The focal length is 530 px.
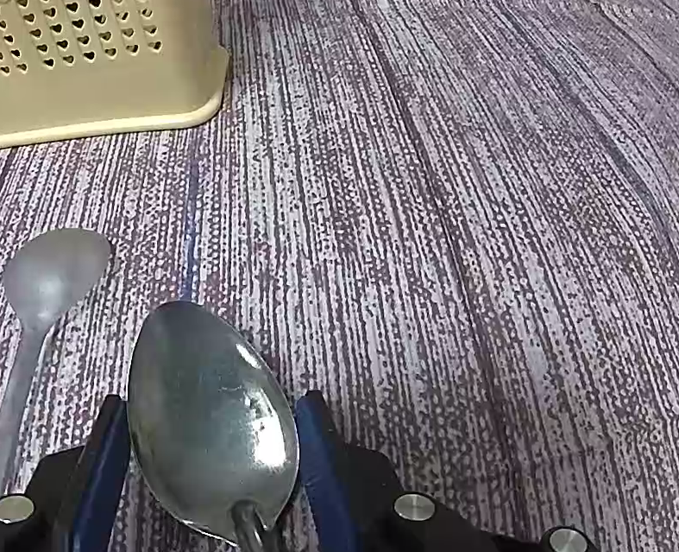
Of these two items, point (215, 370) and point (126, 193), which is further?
point (126, 193)

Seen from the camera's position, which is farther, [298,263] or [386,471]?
[298,263]

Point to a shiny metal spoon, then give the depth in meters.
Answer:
[208,417], 0.108 meters

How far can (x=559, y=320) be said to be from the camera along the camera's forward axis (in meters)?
0.149

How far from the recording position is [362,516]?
0.256ft

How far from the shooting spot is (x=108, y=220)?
0.171 m

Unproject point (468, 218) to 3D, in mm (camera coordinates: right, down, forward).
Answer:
(43, -19, 172)

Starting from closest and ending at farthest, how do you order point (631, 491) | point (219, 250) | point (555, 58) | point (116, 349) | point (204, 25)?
point (631, 491)
point (116, 349)
point (219, 250)
point (204, 25)
point (555, 58)

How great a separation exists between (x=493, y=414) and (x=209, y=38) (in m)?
0.176

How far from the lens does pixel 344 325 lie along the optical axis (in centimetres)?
14.7

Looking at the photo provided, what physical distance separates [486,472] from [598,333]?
0.184 feet

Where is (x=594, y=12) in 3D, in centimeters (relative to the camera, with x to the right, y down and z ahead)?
(17.0, -15.9, 27.7)

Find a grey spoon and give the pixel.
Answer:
[48, 305]

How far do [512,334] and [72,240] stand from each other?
0.473 ft

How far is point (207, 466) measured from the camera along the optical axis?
105 mm

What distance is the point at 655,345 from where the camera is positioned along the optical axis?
0.471 feet

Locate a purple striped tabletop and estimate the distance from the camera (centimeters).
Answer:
(514,167), 18.7 centimeters

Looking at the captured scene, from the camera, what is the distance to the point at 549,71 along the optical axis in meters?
0.229

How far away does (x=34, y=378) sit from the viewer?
133 millimetres

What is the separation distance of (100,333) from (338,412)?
2.86 inches
